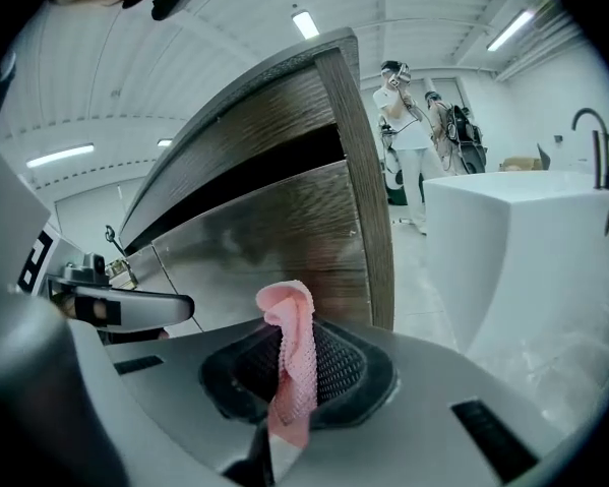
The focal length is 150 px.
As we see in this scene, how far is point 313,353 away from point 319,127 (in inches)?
5.56

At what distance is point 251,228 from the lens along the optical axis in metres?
0.130

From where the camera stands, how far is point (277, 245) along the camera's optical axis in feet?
0.419

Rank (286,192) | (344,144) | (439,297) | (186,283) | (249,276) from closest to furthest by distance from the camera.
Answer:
(344,144), (286,192), (249,276), (186,283), (439,297)

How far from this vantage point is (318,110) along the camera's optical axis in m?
0.077

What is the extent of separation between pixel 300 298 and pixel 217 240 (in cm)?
11.2

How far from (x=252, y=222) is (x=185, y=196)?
0.093 meters

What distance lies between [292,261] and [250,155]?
0.298 feet

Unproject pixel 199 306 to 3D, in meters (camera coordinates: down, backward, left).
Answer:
(0.116, -0.237, 0.189)

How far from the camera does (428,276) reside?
85.2 cm

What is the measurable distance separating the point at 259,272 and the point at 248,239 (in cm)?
3.5

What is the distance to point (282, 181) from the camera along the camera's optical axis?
105mm

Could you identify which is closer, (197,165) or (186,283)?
(197,165)

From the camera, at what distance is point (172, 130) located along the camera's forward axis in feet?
6.560

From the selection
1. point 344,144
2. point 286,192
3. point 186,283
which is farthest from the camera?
point 186,283

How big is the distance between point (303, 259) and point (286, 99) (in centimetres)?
11.9

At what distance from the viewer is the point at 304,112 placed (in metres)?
0.080

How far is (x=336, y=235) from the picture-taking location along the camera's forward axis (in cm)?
10.8

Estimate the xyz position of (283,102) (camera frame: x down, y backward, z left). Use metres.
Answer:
(-0.095, -0.080, 0.014)

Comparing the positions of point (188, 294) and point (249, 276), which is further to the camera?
point (188, 294)

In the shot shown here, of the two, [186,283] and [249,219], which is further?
[186,283]

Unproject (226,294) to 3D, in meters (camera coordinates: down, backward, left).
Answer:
(0.067, -0.184, 0.102)

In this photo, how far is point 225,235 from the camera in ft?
0.472
